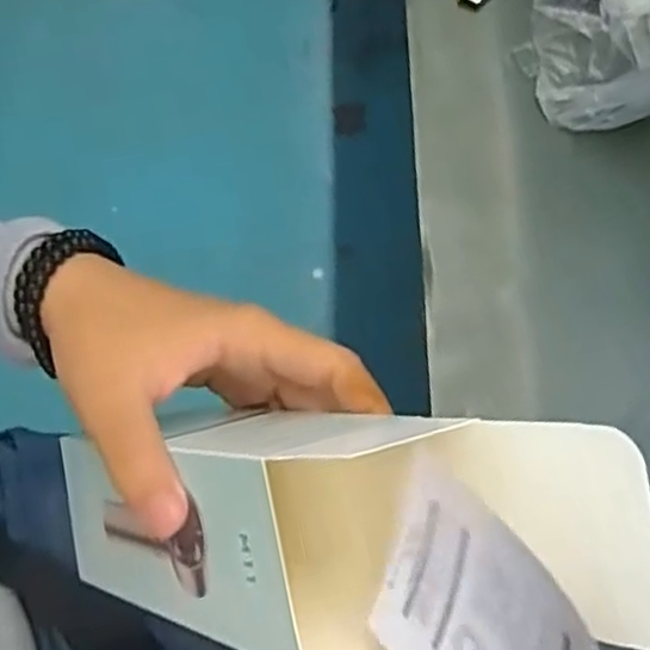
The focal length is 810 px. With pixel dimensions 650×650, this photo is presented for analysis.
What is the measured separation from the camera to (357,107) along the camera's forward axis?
120.7 cm

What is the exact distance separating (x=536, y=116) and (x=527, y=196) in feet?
0.14

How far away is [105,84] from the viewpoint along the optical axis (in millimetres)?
1343

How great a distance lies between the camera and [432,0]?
407 mm

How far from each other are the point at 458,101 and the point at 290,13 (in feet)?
3.31

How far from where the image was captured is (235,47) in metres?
1.32

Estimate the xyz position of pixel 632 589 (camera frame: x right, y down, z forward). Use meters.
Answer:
(0.077, 0.065, 0.208)

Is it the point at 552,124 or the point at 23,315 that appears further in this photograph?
the point at 552,124

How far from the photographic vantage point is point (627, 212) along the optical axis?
0.37 meters

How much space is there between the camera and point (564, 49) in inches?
14.84

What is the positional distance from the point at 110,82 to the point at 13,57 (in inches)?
6.65

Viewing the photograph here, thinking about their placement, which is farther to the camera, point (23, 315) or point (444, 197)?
point (444, 197)

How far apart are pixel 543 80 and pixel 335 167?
0.84 meters

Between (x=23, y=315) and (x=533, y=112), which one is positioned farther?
(x=533, y=112)

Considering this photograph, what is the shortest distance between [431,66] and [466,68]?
18 mm

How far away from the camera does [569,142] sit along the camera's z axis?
1.247ft

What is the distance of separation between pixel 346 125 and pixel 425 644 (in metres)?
1.08

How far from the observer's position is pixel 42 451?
0.49m

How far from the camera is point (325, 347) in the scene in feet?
0.93

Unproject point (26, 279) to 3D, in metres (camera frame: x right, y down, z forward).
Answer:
(-0.111, -0.018, 0.305)

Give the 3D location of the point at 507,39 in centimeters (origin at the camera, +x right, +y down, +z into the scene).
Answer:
(9.3, -14.5, 39.3)
